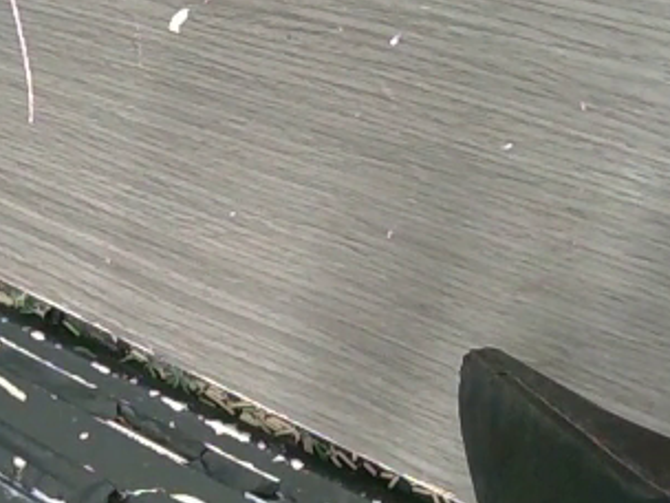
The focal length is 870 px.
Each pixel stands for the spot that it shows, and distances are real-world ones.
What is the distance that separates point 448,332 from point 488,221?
36 mm

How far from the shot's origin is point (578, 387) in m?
0.260

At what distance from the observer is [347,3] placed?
11.21 inches

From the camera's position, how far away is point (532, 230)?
0.265m

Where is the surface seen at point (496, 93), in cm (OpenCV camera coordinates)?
(4.8, -4.7, 26.9)

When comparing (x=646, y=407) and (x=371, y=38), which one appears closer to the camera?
(x=646, y=407)

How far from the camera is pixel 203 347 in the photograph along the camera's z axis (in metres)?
0.299

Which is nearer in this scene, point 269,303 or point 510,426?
point 510,426

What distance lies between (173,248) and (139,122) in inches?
1.88

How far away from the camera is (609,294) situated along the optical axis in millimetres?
258

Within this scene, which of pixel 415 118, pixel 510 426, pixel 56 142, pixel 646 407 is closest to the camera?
pixel 510 426

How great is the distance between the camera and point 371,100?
281 millimetres

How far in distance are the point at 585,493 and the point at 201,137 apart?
223 mm

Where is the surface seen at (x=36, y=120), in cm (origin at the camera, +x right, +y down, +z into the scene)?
(-11.5, -5.1, 32.4)

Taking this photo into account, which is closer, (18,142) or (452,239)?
(452,239)

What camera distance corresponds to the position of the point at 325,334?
28.5cm

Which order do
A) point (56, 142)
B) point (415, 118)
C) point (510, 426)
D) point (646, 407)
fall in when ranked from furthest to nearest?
point (56, 142), point (415, 118), point (646, 407), point (510, 426)

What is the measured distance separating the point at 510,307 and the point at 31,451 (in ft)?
0.610

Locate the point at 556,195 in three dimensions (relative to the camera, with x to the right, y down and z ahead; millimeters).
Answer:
(64, -16, 263)

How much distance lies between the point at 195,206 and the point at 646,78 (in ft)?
0.483

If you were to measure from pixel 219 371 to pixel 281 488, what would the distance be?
0.044 metres

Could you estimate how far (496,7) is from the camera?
26.9 centimetres

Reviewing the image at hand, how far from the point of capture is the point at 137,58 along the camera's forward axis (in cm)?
31.0
